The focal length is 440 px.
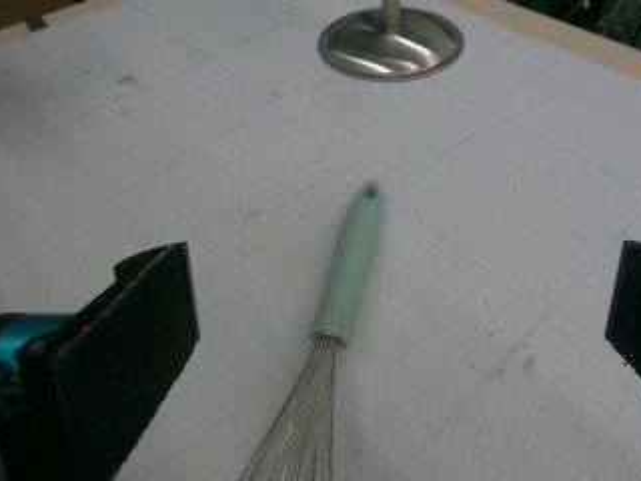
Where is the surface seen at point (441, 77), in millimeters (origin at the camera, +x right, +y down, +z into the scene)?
(112, -151, 393)

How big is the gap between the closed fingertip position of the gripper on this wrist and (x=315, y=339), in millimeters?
128

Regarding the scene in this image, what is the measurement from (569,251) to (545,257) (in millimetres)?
17

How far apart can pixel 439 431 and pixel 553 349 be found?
3.07 inches

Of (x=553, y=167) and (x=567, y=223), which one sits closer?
(x=567, y=223)

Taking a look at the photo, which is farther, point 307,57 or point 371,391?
point 307,57

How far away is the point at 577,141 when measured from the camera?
0.322 meters

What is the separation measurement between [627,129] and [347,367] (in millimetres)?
292

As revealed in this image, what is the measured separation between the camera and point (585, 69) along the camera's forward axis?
380 mm

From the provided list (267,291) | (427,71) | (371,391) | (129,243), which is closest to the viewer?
(371,391)

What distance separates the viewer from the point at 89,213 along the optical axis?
33.0 centimetres

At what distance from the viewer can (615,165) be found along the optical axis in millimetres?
303

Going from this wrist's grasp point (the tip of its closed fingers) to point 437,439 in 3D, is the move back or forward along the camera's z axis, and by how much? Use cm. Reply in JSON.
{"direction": "forward", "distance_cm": 9.5}

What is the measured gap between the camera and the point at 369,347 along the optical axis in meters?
0.240

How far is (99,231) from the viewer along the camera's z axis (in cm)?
31.7

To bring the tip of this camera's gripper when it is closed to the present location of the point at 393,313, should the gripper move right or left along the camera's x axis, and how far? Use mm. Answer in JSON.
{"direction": "right", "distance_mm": 25}

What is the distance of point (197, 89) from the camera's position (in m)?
0.420

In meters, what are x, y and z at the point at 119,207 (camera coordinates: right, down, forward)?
(-0.147, -0.024, 0.331)

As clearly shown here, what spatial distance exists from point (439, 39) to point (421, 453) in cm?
38.1

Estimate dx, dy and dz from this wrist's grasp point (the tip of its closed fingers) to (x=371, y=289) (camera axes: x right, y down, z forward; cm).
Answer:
(1.4, 2.3, 15.1)

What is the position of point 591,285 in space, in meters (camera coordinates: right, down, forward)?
(0.161, 0.027, 0.246)

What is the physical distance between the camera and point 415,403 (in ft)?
0.715

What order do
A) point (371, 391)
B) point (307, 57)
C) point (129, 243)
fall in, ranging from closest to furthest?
point (371, 391)
point (129, 243)
point (307, 57)

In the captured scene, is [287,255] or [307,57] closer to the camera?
[287,255]

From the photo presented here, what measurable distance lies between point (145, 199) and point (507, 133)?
0.284 m

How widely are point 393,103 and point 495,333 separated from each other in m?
0.224

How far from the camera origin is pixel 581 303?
24.0 cm
